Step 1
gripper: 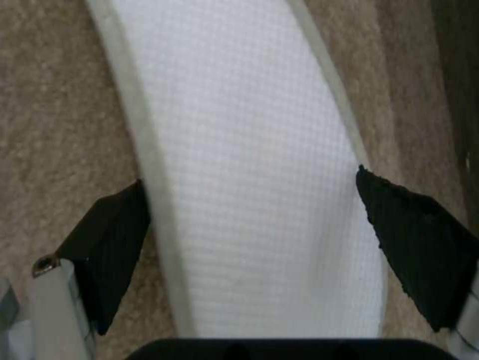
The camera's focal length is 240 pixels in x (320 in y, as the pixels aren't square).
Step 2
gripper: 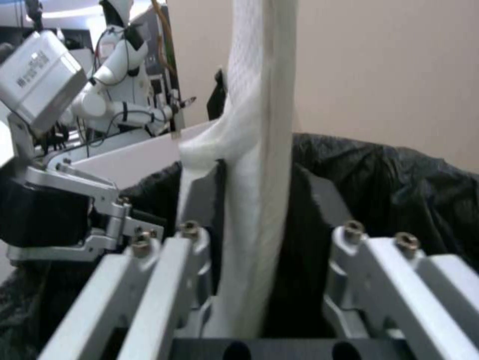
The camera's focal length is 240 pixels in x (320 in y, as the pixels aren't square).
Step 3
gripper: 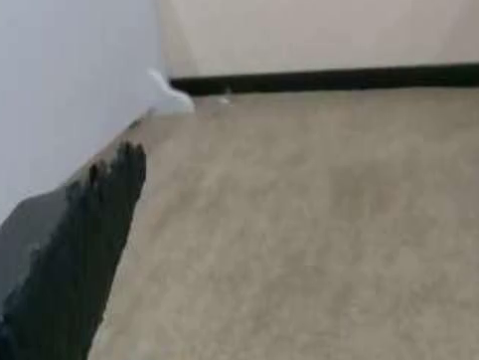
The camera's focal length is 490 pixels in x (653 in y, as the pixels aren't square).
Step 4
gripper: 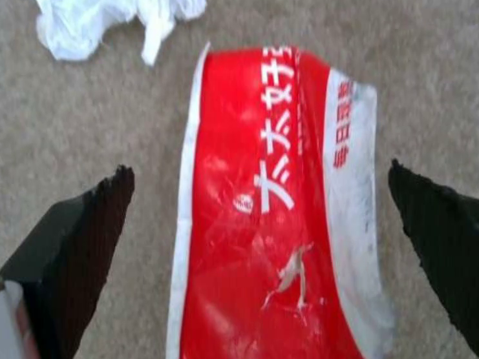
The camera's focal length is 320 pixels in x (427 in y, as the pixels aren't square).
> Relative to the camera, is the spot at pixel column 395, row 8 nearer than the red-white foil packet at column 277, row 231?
No.
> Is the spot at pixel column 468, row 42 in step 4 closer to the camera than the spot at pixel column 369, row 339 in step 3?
Yes.
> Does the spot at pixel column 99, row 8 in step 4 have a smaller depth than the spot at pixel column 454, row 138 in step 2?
Yes.
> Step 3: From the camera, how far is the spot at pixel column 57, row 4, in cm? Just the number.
121.3
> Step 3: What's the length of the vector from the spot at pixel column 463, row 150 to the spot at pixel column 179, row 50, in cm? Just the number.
94.2
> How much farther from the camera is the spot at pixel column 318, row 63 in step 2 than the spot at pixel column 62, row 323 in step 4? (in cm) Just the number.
128.1
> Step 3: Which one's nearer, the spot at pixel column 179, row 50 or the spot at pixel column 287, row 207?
spot at pixel column 287, row 207
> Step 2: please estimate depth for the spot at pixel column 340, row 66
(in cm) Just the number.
127.7
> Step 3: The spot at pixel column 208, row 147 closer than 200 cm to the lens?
Yes.
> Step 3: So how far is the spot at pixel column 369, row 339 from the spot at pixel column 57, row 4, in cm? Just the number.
94.7
